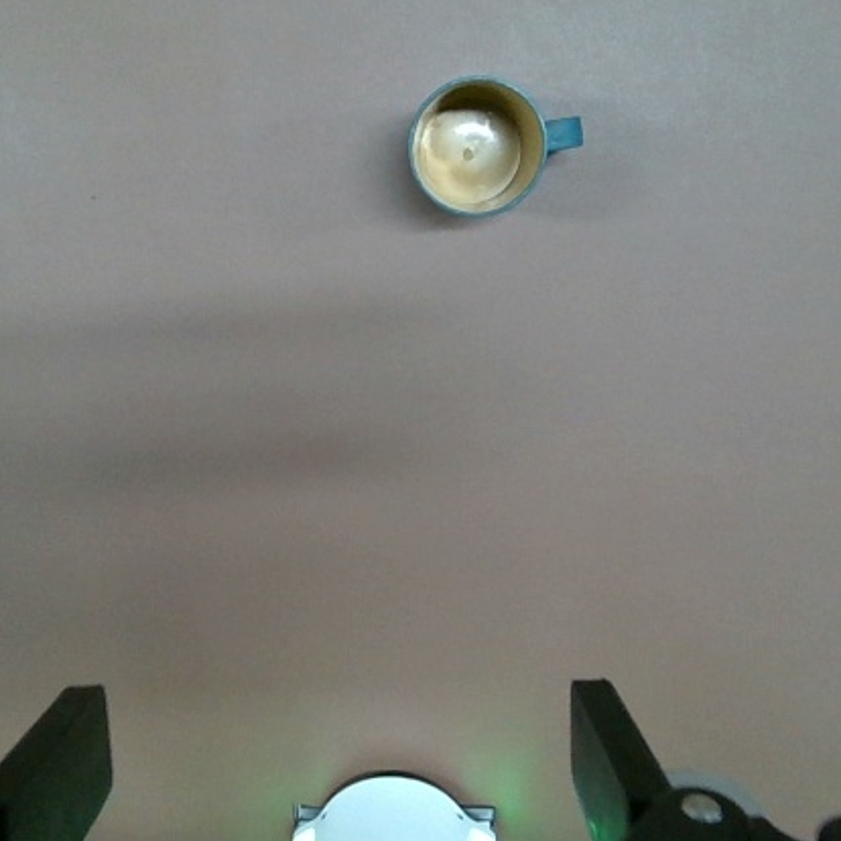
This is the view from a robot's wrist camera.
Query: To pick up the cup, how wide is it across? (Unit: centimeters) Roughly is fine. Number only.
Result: 9
